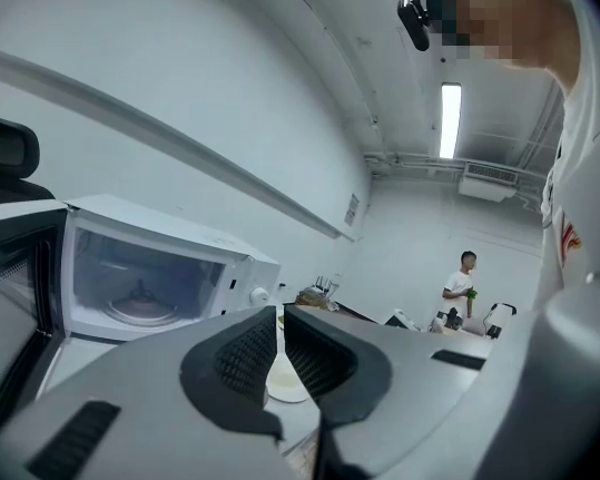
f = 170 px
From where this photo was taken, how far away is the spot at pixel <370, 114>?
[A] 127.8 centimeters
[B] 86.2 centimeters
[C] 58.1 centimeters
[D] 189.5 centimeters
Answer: [D] 189.5 centimeters
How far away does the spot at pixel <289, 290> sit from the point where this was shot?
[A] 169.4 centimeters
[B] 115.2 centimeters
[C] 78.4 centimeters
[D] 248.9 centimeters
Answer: [D] 248.9 centimeters
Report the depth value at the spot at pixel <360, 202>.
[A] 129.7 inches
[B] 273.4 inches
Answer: [A] 129.7 inches
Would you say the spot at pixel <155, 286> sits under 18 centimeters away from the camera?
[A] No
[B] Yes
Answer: [A] No
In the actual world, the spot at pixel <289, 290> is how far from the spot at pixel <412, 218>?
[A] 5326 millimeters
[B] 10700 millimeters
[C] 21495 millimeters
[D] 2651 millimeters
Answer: [D] 2651 millimeters
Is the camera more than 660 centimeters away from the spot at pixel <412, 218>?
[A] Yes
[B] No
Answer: [B] No
